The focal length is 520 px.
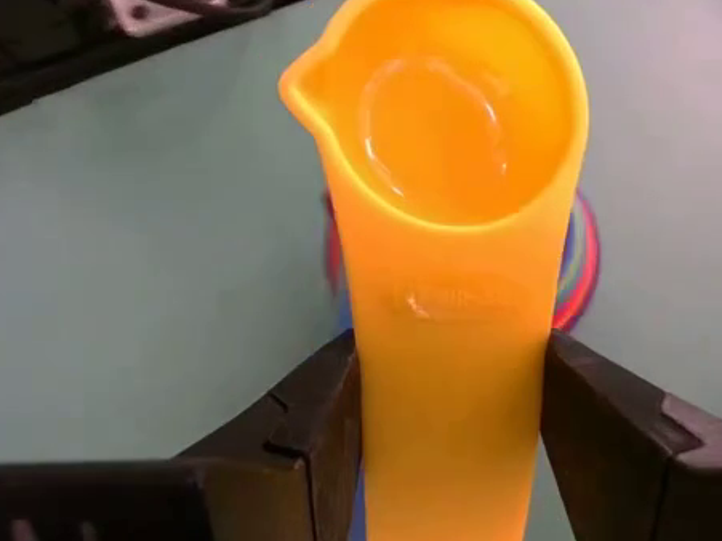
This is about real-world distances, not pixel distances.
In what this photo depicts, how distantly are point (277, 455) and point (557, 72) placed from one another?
0.08m

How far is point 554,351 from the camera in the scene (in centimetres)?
8.8

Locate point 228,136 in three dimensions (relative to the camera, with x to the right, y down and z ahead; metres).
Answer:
(-0.061, -0.062, 0.248)

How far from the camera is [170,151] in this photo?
0.25 m

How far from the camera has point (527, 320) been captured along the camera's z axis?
0.298ft

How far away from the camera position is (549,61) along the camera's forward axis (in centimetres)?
8.8

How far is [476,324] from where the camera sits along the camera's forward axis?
9.1 cm

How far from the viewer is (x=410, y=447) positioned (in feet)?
0.32

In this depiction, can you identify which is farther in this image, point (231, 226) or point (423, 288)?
point (231, 226)

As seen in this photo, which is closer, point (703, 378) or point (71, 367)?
point (703, 378)

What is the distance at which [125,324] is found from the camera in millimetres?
212

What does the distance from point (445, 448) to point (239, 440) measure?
4.7 centimetres

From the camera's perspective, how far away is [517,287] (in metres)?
0.09

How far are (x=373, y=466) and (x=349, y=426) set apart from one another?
21mm

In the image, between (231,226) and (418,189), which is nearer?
(418,189)

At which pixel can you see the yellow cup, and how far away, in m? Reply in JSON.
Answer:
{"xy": [449, 192], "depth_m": 0.096}

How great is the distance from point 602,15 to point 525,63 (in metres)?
0.22

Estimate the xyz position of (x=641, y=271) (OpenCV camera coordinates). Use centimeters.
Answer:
(11.3, 0.0, 20.1)
